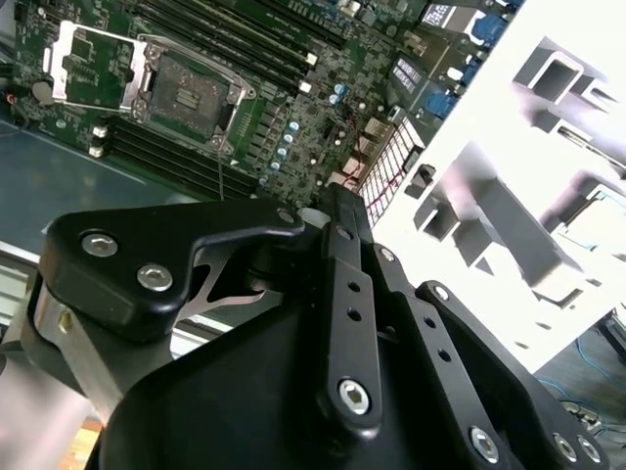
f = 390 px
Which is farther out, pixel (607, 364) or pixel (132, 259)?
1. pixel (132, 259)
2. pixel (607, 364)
2.
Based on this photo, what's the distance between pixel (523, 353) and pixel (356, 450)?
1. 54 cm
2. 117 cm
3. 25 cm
1.
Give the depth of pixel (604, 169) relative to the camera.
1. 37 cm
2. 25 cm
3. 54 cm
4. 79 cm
1.
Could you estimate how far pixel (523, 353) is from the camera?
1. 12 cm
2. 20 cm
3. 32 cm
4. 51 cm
4.
